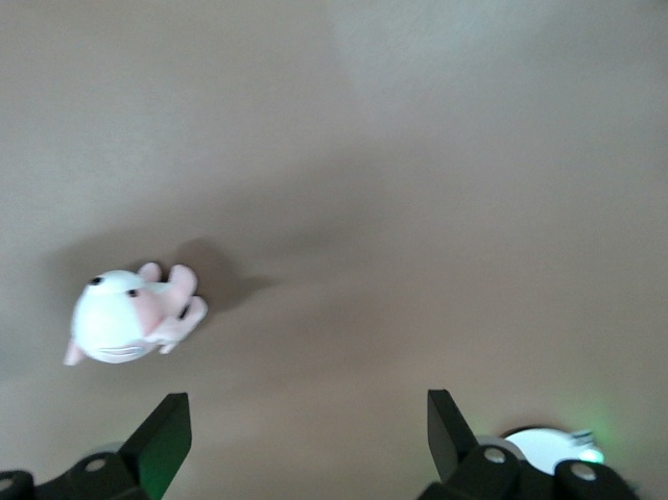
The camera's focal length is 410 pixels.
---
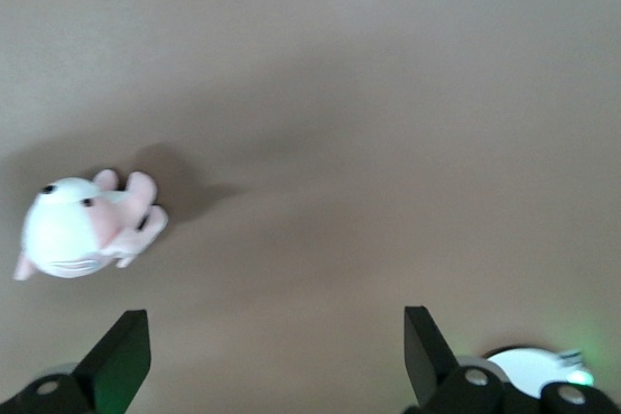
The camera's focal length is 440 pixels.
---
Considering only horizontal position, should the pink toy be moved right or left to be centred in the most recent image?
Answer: right
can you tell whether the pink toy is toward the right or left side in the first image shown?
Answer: left
